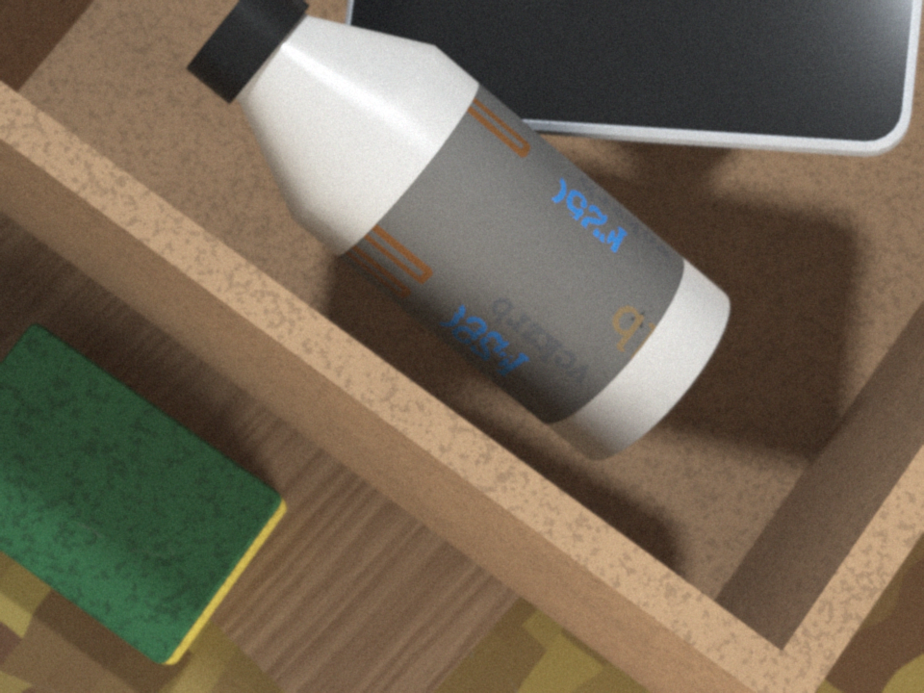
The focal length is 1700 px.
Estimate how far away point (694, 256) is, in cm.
55.4
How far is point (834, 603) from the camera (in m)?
0.367
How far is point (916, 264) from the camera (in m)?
0.555
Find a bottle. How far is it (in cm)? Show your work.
Location: (469, 220)
Opposite edges: (224, 18), (682, 395)
Span in pixels = sqrt((682 - 224)**2 + (395 - 18)**2) = 593 px
Actual span ~ 13.6 cm
Distance from the camera = focal length * actual span / span in pixels = 1700 * 13.6 / 593 = 39.0 cm
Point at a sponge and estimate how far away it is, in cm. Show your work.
Location: (120, 499)
Opposite edges: (40, 579), (162, 410)
Span in pixels = sqrt((162 - 40)**2 + (579 - 410)**2) = 208 px
Actual span ~ 6.1 cm
Distance from the camera = focal length * actual span / span in pixels = 1700 * 6.1 / 208 = 49.9 cm
